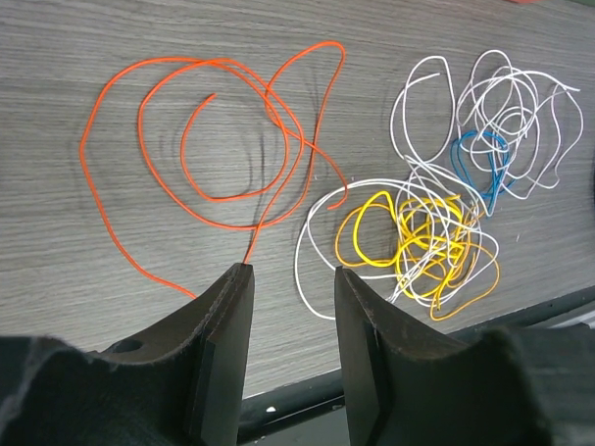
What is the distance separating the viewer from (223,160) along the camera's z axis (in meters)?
0.257

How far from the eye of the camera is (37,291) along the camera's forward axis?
0.220 metres

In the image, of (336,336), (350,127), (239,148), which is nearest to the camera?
(239,148)

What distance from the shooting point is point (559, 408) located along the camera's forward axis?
0.096ft

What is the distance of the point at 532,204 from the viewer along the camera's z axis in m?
0.437

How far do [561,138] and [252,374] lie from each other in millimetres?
425

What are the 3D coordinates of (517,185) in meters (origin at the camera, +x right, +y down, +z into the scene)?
(0.240, -0.041, 0.415)

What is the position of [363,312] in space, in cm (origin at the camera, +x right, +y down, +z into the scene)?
(1.6, 2.1, 9.1)

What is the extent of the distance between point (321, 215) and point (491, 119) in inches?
8.09

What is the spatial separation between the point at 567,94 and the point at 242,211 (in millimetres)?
399

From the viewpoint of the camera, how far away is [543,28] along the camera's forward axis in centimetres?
38.3

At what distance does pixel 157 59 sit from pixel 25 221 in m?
0.117

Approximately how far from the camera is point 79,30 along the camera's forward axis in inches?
8.06

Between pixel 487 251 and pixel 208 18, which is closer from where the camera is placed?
pixel 208 18

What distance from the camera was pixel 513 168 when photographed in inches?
15.99

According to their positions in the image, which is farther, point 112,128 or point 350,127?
point 350,127

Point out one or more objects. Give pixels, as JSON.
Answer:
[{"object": "blue cable", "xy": [492, 163]}, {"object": "orange cable", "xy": [281, 125]}, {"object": "white cables", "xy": [506, 105]}]

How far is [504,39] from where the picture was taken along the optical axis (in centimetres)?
35.9
